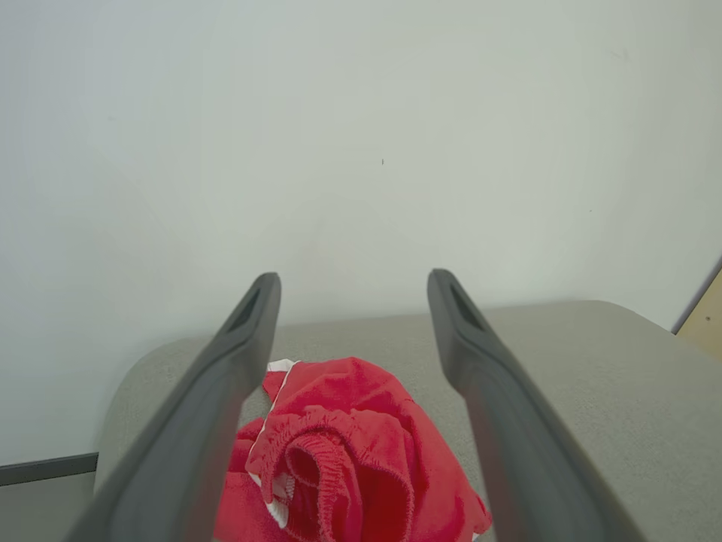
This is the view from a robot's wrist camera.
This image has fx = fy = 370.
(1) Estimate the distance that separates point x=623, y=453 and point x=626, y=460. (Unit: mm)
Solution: It comes to 8 mm.
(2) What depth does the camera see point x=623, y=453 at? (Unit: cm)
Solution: 39 cm or so.
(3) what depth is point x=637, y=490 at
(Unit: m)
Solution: Around 0.35 m.
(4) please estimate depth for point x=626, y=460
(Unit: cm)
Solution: Somewhere near 38 cm.
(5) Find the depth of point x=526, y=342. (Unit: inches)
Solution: The depth is 21 in.
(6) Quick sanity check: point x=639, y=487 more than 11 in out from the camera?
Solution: Yep
